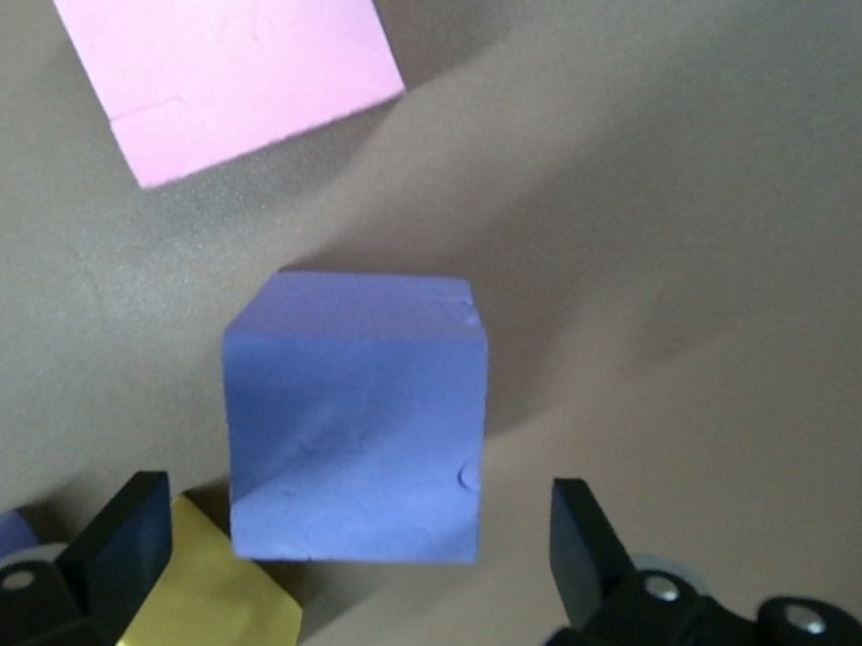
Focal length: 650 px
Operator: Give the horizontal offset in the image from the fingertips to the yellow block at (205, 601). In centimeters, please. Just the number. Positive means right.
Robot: -5
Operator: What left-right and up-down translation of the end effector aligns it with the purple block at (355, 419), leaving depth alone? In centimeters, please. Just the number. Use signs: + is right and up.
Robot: [0, 3]
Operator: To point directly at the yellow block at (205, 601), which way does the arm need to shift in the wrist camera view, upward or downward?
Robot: down
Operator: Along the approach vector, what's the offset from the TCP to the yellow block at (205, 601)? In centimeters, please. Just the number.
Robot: 3
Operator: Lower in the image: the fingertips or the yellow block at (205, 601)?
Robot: the yellow block at (205, 601)
